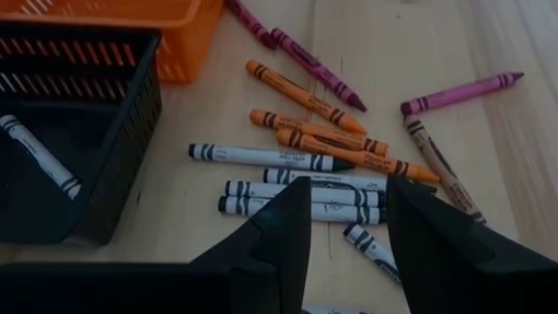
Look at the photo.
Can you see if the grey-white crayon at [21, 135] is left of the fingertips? Yep
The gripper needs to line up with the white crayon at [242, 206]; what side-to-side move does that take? Left by 0.048 m
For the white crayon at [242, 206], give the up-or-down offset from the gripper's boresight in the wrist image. Down by 0.043 m
